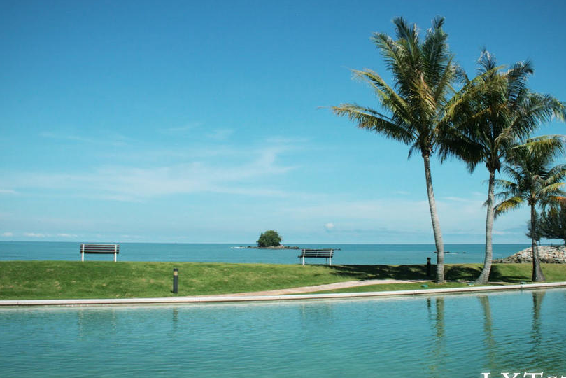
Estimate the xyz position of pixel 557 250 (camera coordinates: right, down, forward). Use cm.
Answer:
(3394, 755, 6236)

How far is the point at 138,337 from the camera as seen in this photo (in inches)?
525

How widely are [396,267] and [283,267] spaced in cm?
805

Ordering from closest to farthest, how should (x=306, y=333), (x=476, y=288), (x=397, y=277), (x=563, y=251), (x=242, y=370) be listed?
(x=242, y=370) → (x=306, y=333) → (x=476, y=288) → (x=397, y=277) → (x=563, y=251)

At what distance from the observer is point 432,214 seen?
28.2 meters

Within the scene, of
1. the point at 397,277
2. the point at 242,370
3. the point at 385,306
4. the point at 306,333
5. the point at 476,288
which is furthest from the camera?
the point at 397,277

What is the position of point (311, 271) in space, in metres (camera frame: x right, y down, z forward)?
(1.66, 4.72, 29.45)

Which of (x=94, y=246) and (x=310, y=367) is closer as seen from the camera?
(x=310, y=367)

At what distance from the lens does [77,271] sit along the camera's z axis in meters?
24.2

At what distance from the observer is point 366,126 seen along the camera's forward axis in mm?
28613

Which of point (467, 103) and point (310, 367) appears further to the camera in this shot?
point (467, 103)

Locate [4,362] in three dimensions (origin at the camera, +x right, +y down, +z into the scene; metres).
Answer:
(-5.79, 3.62, 10.86)

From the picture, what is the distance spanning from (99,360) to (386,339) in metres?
6.85

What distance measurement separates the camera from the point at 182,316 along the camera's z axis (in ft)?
55.0

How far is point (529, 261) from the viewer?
202 ft

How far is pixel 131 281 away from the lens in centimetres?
2369

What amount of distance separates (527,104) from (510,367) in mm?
21104

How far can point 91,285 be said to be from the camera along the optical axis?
22.6 meters

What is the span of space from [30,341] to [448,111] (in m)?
21.8

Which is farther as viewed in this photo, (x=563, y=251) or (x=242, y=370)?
(x=563, y=251)

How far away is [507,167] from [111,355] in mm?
27418

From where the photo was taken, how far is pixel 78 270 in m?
24.3

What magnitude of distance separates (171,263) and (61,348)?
15705 millimetres
